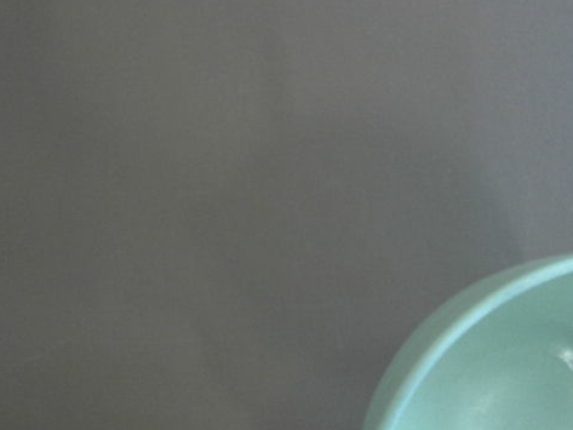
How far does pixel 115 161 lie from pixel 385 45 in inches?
4.58

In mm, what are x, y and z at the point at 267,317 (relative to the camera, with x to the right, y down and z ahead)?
(-8, 41, 227)

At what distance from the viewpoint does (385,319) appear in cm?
22.9

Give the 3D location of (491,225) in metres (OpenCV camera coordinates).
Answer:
(0.084, 0.005, 0.228)

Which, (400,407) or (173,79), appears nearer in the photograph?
(400,407)

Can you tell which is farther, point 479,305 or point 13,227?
point 13,227

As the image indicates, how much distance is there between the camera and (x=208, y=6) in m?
0.220

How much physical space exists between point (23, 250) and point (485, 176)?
0.185m

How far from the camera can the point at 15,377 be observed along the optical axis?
8.85 inches

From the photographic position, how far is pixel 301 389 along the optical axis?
229 mm

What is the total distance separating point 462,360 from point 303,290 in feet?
0.217

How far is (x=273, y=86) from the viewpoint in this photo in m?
0.222

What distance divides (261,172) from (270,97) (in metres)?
0.030

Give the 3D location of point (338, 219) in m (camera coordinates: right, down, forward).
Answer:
(0.021, 0.002, 0.226)

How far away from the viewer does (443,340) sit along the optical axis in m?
0.185

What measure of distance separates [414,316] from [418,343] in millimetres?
35

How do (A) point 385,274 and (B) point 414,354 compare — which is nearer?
(B) point 414,354

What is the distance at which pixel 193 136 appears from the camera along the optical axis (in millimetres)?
222

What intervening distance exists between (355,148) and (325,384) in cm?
9.6

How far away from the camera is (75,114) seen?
221 millimetres

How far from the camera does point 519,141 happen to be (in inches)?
8.92
